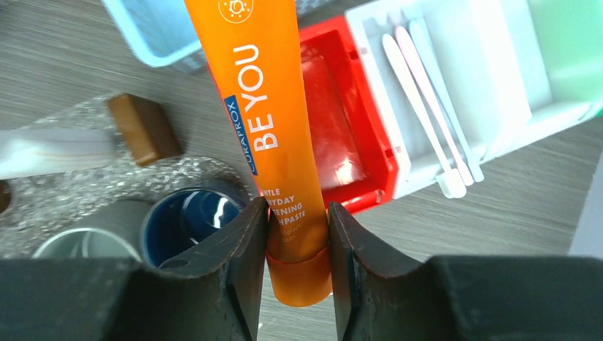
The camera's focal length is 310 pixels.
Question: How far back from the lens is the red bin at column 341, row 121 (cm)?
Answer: roughly 33.7 cm

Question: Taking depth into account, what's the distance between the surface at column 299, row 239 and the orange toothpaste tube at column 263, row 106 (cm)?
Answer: roughly 5.4 cm

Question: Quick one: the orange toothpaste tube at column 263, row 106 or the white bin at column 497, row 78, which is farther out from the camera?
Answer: the white bin

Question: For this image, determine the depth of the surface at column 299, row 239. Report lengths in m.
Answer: roughly 0.125 m

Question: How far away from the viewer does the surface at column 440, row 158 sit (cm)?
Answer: roughly 30.4 cm

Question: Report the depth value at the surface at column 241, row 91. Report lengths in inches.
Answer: roughly 4.4 in

